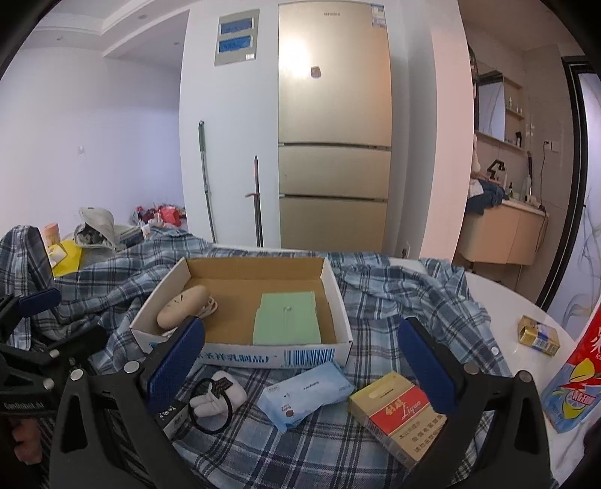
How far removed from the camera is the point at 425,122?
1.016 metres

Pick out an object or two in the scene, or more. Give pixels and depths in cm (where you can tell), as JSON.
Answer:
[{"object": "gold fridge", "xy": [332, 128], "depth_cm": 91.4}, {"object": "small gold pack", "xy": [539, 335]}, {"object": "red bottle", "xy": [579, 376]}, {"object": "open cardboard box", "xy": [240, 356], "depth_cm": 20.4}, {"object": "black hair tie", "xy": [216, 395]}, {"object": "blue plaid cloth", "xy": [406, 301], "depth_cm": 30.0}]

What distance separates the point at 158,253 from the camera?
403mm

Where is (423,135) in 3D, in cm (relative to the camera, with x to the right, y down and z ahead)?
(70.6, -65.8, 105.4)

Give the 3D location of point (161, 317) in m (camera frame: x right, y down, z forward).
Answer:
(-0.166, 0.080, 0.235)

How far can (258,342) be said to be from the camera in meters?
0.214

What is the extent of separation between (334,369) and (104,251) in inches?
19.68

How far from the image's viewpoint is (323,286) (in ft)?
1.178

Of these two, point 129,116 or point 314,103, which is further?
point 129,116

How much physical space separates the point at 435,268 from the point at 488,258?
3.871ft

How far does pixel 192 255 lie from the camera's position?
0.444 metres

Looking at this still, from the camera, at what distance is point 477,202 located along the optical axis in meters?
0.976

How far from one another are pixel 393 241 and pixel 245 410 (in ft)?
5.469

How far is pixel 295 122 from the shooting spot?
0.925 metres

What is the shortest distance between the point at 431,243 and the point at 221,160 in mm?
1505

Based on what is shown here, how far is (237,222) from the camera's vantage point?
1.741 m

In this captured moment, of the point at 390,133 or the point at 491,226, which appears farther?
the point at 491,226

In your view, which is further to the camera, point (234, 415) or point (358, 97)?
point (358, 97)
